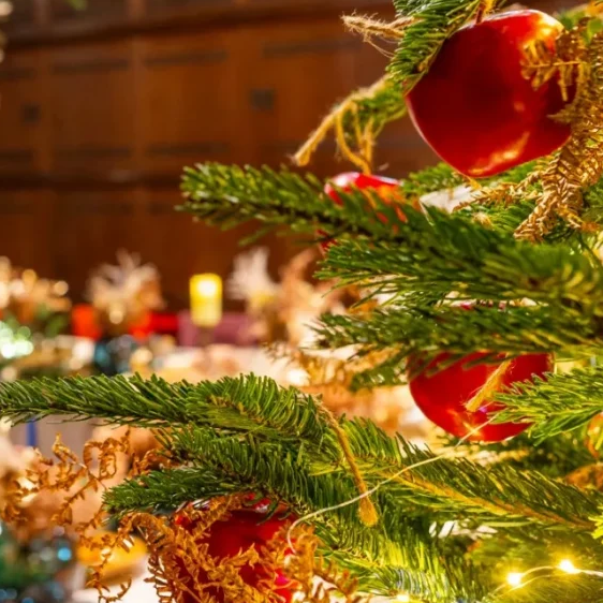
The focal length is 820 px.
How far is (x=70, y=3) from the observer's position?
5.67m

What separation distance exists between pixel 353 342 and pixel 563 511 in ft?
0.64

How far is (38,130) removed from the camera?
19.5 ft

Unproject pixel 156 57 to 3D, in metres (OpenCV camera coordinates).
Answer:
(-0.97, -1.63, 5.50)

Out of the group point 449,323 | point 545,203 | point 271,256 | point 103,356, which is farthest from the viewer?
point 271,256

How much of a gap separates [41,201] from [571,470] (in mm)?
5823

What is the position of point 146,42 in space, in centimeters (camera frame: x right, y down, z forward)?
(-103, -173, 550)

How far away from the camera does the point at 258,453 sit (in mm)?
398

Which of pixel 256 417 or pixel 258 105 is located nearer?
pixel 256 417

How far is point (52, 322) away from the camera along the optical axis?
2.88 m

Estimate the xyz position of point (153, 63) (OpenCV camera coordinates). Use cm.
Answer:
(-99, -159, 551)

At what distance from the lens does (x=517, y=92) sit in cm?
34

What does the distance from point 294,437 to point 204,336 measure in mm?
3053

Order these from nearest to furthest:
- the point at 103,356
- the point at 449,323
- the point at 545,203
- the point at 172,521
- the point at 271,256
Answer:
the point at 449,323 → the point at 545,203 → the point at 172,521 → the point at 103,356 → the point at 271,256

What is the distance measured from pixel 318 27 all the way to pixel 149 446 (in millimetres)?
4228

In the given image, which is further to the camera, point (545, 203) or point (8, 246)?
point (8, 246)

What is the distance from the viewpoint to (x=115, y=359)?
2654 mm

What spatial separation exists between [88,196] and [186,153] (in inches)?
32.2

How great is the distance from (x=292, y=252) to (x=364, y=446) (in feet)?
15.4

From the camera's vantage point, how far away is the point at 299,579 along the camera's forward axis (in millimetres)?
357

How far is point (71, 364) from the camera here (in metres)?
2.67

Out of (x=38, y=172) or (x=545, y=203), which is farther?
(x=38, y=172)

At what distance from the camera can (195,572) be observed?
15.6 inches
